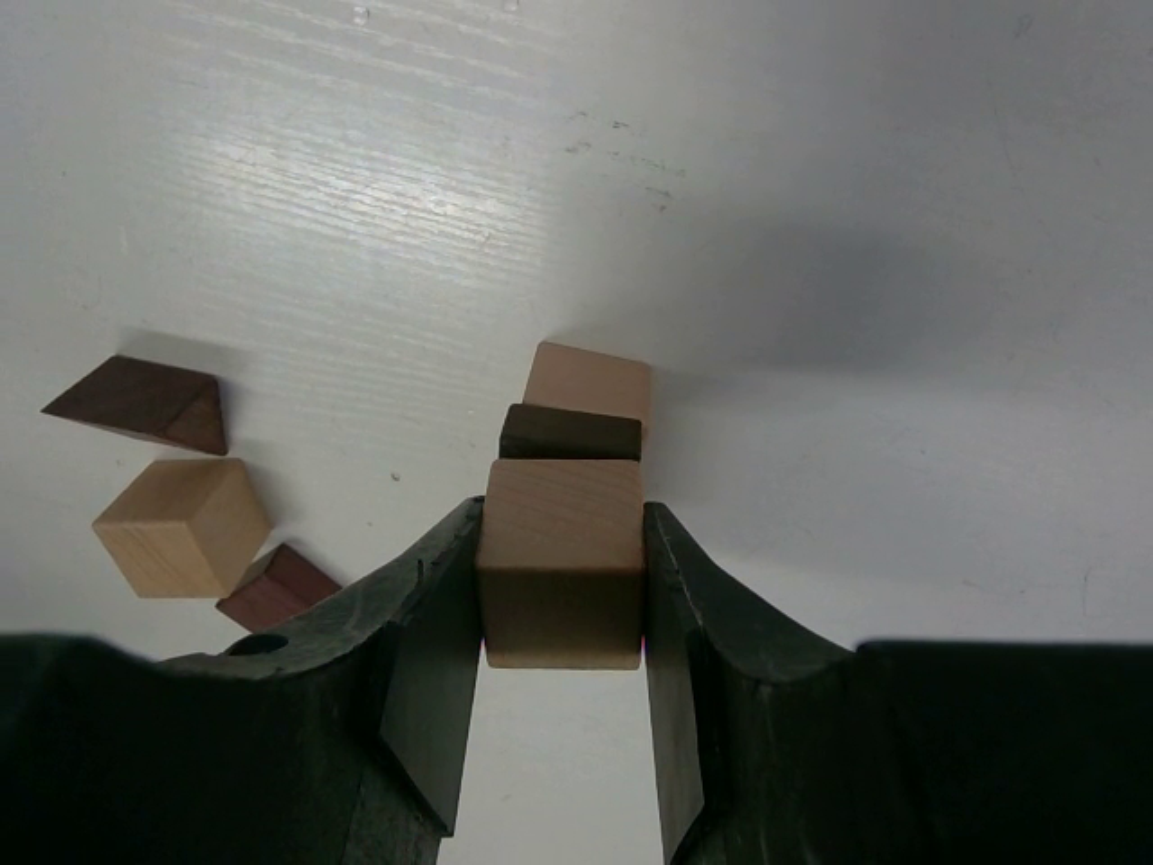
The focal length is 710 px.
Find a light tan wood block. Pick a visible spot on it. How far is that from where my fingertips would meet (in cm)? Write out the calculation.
Where the fingertips would meet: pixel (565, 516), depth ≈ 14.9 cm
Light tan wood block: pixel (186, 530), depth ≈ 19.0 cm
Ahead = object depth − fingertip depth = 19.0 − 14.9 = 4.1 cm
Right of the fingertips ≈ -10.4 cm
Down from the fingertips ≈ 0.9 cm
Total distance = √(ahead² + right² + down²) = √(4.1² + (-10.4)² + 0.9²) = 11.2 cm
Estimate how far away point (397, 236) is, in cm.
17.0
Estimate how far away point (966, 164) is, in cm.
15.1
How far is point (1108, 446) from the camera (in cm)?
18.8
